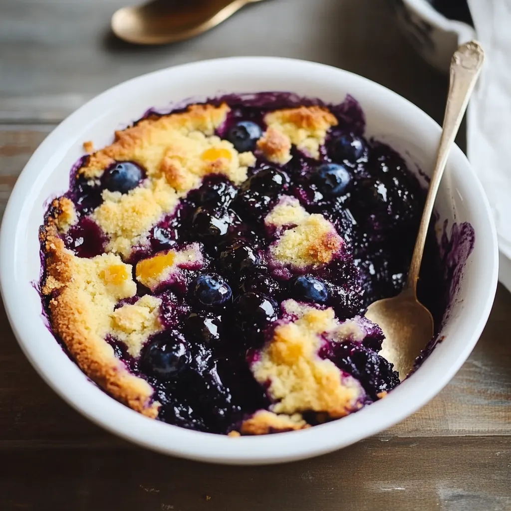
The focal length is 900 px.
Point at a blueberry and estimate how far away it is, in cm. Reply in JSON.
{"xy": [166, 356], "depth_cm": 31.8}
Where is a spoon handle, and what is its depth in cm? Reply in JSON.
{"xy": [449, 130], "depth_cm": 35.8}
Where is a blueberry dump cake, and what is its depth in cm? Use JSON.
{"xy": [236, 264], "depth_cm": 33.6}
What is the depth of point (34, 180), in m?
0.35
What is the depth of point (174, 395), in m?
0.32
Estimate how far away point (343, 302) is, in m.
0.34
